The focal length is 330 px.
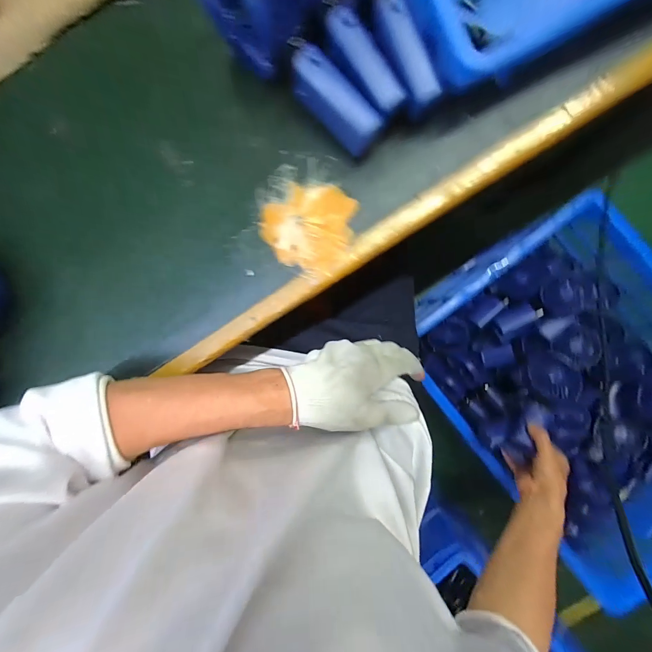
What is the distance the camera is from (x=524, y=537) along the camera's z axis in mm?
439

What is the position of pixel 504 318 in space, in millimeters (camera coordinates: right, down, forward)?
(391, -16, 721)

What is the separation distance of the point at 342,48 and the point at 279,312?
220mm

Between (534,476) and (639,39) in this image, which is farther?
(534,476)

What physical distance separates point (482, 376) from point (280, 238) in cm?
60.4

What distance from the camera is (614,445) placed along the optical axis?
0.703 m

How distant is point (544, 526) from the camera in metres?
0.448

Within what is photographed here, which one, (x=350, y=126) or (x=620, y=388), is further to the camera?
(x=620, y=388)

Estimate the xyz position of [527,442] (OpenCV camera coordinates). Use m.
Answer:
(0.328, 0.191, 0.536)

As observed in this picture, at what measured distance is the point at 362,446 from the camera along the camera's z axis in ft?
1.172

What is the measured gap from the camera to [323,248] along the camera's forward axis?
1.023ft

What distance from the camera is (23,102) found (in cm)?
32.8

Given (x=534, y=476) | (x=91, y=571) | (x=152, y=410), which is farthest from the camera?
(x=534, y=476)

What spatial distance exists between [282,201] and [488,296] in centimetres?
59.6

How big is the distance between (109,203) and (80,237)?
4.7 centimetres

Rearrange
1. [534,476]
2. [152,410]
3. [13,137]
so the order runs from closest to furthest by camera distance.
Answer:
[152,410], [13,137], [534,476]

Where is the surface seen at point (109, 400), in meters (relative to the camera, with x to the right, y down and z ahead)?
(-0.166, 0.057, 0.252)

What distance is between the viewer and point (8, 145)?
1.101 feet

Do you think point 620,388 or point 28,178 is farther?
point 620,388

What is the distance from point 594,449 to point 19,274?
105.0cm

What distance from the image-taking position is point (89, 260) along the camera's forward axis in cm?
34.3

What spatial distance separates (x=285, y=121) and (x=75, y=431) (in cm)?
30.9

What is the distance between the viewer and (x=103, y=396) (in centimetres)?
25.3
